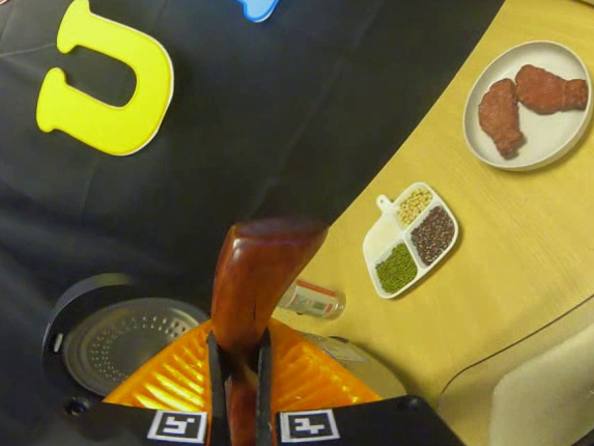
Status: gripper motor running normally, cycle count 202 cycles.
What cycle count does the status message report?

The status message reports 202 cycles.

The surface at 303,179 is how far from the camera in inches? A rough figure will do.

28 inches

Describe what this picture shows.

A gripper with orange fingers holds a reddish-brown object above a black surface and a light wooden table, with a plate of food, a divided dish of beans or seeds, a clear container, a dark round pan-like item and a yellow letter U around it.

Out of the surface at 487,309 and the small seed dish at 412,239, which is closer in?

the surface at 487,309

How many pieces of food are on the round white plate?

There are two pieces on the round white plate.

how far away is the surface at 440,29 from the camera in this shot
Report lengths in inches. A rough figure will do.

21 inches

